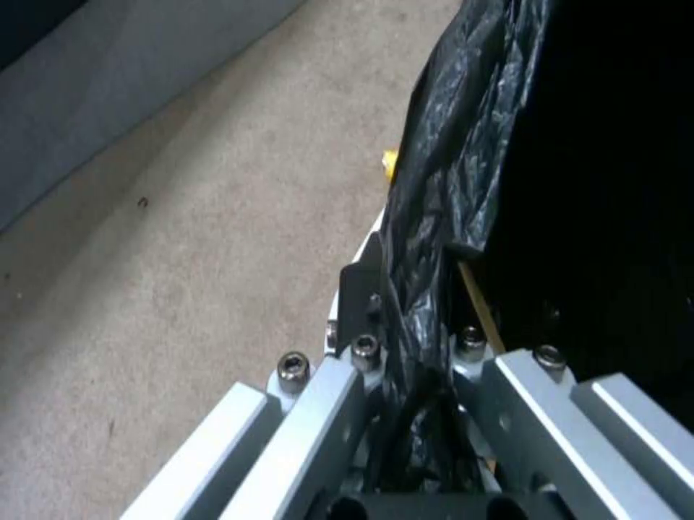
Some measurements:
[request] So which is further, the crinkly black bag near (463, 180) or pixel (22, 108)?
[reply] Pixel (22, 108)
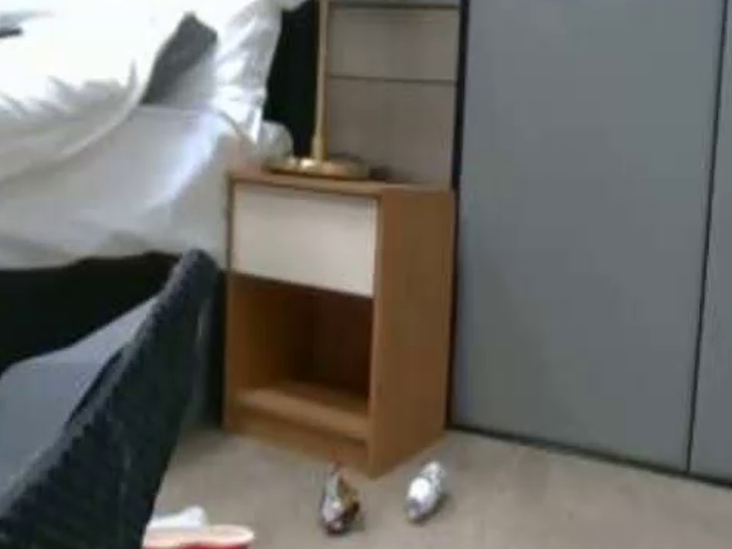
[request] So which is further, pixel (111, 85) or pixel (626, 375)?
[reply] Pixel (626, 375)
